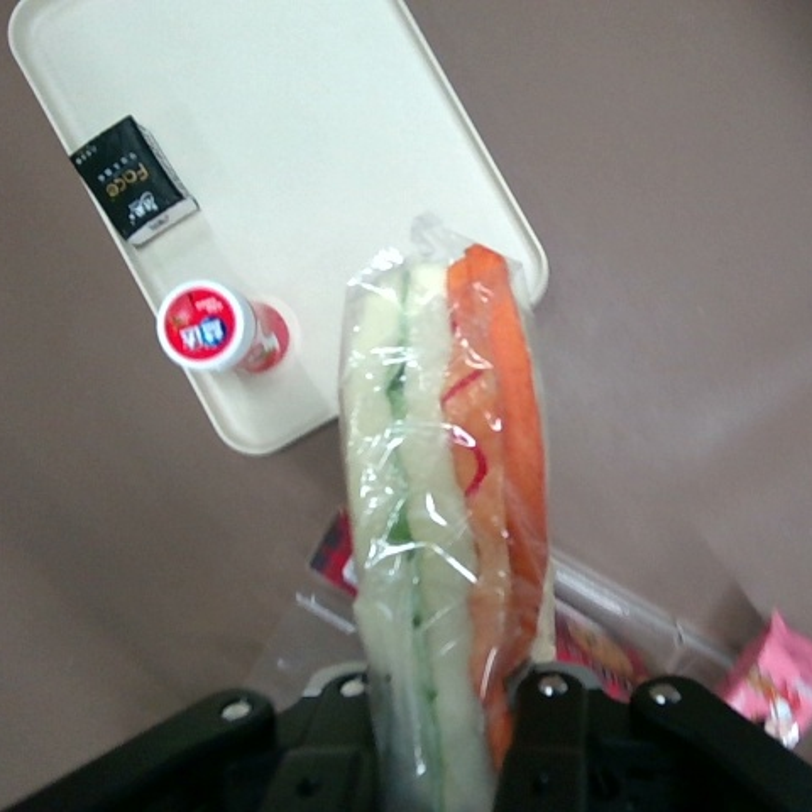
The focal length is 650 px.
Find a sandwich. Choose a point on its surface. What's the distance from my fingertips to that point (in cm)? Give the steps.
Where the fingertips would meet: at (460, 630), depth ≈ 15.5 cm
Sandwich: at (442, 523), depth ≈ 11.8 cm
Forward = object depth - fingertip depth = 11.8 - 15.5 = -3.7 cm
Right of the fingertips ≈ -0.1 cm
Down from the fingertips ≈ -3.2 cm
Distance = sqrt(forward^2 + right^2 + down^2) = sqrt((-3.7)^2 + (-0.1)^2 + (-3.2)^2) = 4.9 cm
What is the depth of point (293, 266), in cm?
47.2
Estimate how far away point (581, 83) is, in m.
0.467
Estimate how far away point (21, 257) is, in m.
0.480
